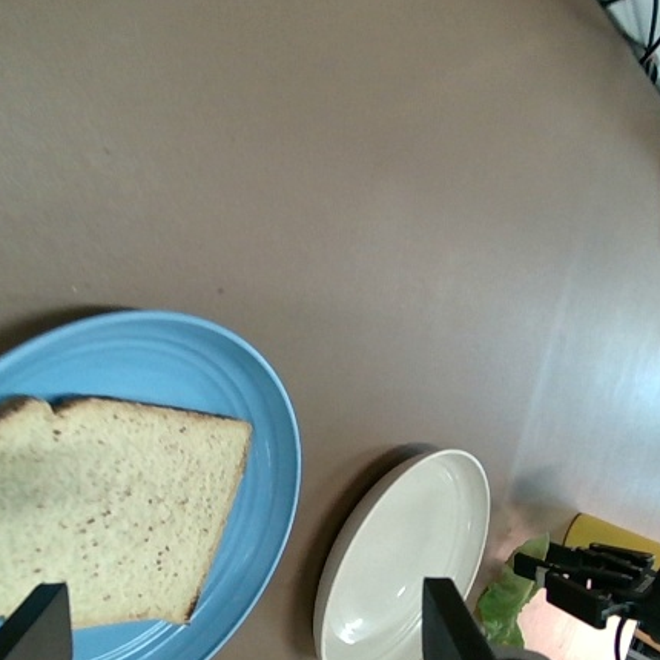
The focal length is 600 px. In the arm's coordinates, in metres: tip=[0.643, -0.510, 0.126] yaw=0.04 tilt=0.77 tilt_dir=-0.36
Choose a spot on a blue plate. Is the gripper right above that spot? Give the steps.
Blue plate: pixel (275, 455)
Going straight down, the gripper lands at: (73, 448)
Offset right in the image ≈ 0.108 m
Offset up in the image ≈ -0.043 m
Image right, in the arm's axes = (cos(yaw), sin(yaw)) = (cos(0.04), sin(0.04)) = (0.999, 0.040)
Image up, in the arm's axes = (-sin(yaw), cos(yaw)) = (-0.040, 0.999)
Move = offset right × image right + offset up × image up = 0.108 × (0.999, 0.040) + (-0.043) × (-0.040, 0.999) = (0.110, -0.039) m
New position = tip + move = (0.643, -0.510) + (0.110, -0.039) = (0.753, -0.549) m
Distance to move = √(0.110² + (-0.039)²) = 0.117 m
Lined up (within 0.02 m)? 0.117 ≥ 0.02, so no
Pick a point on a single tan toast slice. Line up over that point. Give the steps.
Single tan toast slice: pixel (83, 508)
Going straight down, the gripper lands at: (73, 448)
Offset right in the image ≈ 0.000 m
Offset up in the image ≈ -0.028 m
Image right, in the arm's axes = (cos(yaw), sin(yaw)) = (cos(0.04), sin(0.04)) = (0.999, 0.040)
Image up, in the arm's axes = (-sin(yaw), cos(yaw)) = (-0.040, 0.999)
Move = offset right × image right + offset up × image up = 0.000 × (0.999, 0.040) + (-0.028) × (-0.040, 0.999) = (0.001, -0.028) m
New position = tip + move = (0.643, -0.510) + (0.001, -0.028) = (0.644, -0.538) m
Distance to move = √(0.001² + (-0.028)²) = 0.028 m
Lined up before moving (within 0.02 m)? 0.028 ≥ 0.02, so no
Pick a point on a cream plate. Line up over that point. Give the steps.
Cream plate: pixel (405, 577)
Going straight down, the gripper lands at: (73, 448)
Offset right in the image ≈ 0.252 m
Offset up in the image ≈ -0.216 m
Image right, in the arm's axes = (cos(yaw), sin(yaw)) = (cos(0.04), sin(0.04)) = (0.999, 0.040)
Image up, in the arm's axes = (-sin(yaw), cos(yaw)) = (-0.040, 0.999)
Move = offset right × image right + offset up × image up = 0.252 × (0.999, 0.040) + (-0.216) × (-0.040, 0.999) = (0.260, -0.206) m
New position = tip + move = (0.643, -0.510) + (0.260, -0.206) = (0.903, -0.716) m
Distance to move = √(0.260² + (-0.206)²) = 0.332 m
Lined up before moving (within 0.02 m)? 0.332 ≥ 0.02, so no
